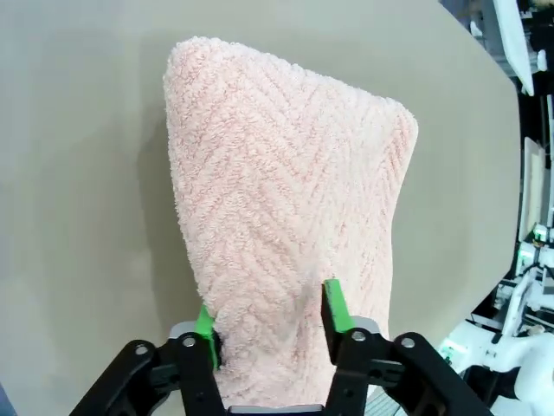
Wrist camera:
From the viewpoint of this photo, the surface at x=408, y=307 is 38.6 cm away.
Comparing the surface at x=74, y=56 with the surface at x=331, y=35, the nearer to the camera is the surface at x=74, y=56.
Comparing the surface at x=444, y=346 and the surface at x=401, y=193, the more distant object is the surface at x=444, y=346.
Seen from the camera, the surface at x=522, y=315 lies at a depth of 194.6 cm.
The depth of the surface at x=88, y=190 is 15.9 cm.
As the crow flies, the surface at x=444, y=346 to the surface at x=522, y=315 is 197.1 cm.
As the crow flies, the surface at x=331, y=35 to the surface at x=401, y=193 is 18.9 cm.
